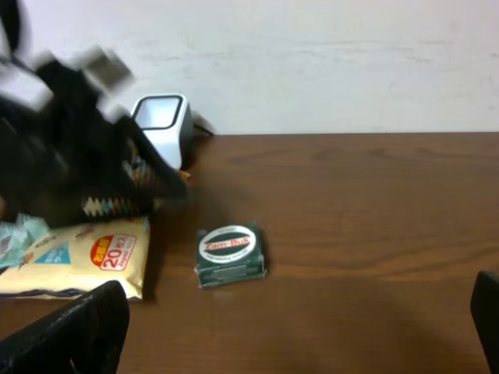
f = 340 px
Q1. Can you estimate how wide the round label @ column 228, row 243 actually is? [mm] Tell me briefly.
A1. About 55 mm across.

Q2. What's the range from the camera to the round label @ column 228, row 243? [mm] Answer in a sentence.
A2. It's roughly 328 mm from the lens.

